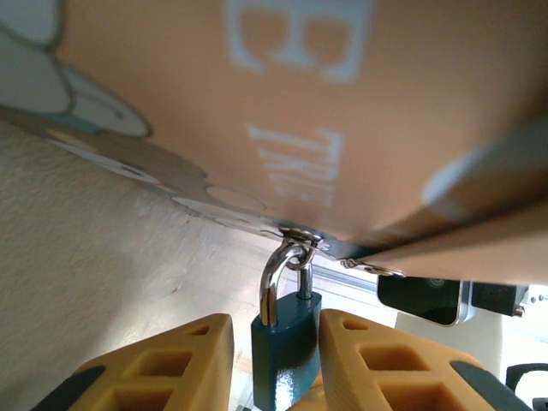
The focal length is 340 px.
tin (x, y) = (171,103)
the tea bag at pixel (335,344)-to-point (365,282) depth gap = not in the image
